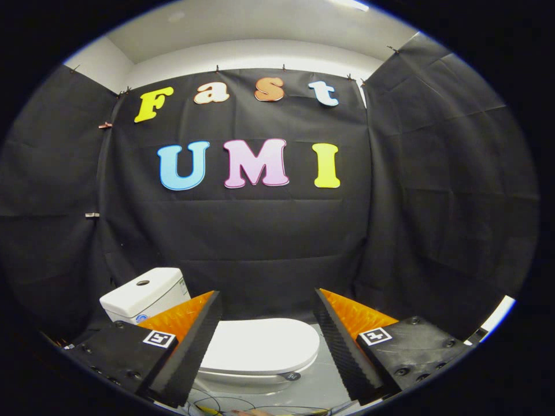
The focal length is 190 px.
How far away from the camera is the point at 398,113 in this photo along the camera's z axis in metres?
0.917

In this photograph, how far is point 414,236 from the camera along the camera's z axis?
81.9cm

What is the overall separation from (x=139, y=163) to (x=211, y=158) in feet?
1.670

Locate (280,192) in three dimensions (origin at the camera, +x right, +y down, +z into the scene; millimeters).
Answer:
(15, -104, 1072)

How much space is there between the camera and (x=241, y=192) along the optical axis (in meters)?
1.042

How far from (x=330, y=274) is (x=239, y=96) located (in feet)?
5.055

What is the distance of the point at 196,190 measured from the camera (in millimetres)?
1007

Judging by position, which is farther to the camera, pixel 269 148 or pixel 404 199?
pixel 269 148

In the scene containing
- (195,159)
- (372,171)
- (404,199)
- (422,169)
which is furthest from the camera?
(372,171)

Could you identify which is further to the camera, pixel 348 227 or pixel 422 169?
pixel 348 227

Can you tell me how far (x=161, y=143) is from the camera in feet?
3.306

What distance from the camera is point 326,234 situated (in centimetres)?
109.8

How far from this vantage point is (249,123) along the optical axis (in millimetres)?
1103

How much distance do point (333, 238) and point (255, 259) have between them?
0.490 metres

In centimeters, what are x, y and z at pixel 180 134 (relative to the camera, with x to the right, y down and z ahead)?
(-62.5, -56.0, 103.3)

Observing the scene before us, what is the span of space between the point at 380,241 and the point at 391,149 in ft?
2.210

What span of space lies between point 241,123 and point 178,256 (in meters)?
1.015

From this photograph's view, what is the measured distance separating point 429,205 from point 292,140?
0.911m

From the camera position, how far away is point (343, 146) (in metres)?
1.156

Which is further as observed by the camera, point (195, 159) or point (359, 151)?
point (359, 151)

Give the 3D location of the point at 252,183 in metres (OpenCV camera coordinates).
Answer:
(-0.141, -0.160, 1.057)

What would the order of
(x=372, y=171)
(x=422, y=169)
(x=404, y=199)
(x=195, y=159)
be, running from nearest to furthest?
(x=422, y=169) < (x=404, y=199) < (x=195, y=159) < (x=372, y=171)

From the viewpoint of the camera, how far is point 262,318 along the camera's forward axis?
3.435 feet
